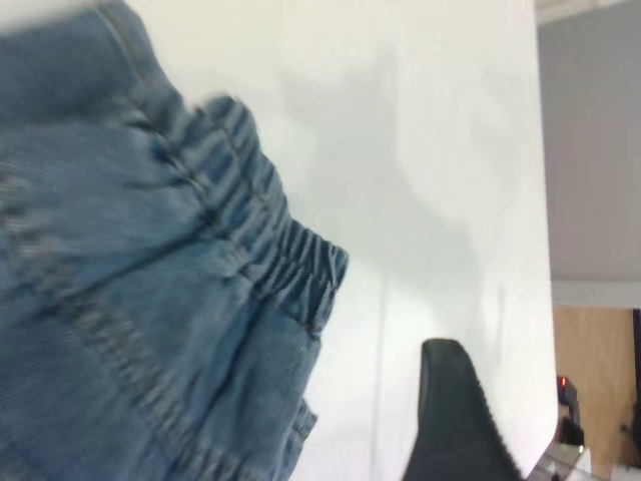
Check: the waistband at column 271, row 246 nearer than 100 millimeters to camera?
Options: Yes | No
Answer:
No
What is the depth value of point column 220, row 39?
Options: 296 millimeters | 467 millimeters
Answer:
296 millimeters
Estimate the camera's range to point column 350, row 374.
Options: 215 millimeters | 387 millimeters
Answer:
387 millimeters
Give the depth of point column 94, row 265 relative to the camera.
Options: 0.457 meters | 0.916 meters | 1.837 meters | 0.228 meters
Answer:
0.228 meters
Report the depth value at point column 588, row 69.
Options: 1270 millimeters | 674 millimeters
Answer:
1270 millimeters
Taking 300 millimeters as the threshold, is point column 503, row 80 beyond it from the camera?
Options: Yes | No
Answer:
Yes
